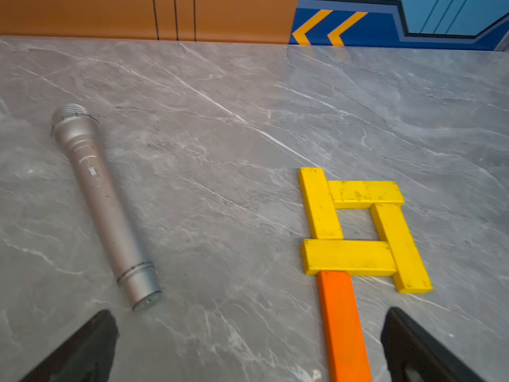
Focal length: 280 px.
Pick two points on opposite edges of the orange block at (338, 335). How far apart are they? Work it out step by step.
Actual span ≈ 3.2 cm
Edge pixels: (325, 337), (362, 333)
Span in pixels = √((362 − 325)² + (337 − 333)²) = 37 px
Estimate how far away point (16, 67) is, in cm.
41.4
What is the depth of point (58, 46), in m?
0.459
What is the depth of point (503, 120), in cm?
48.8
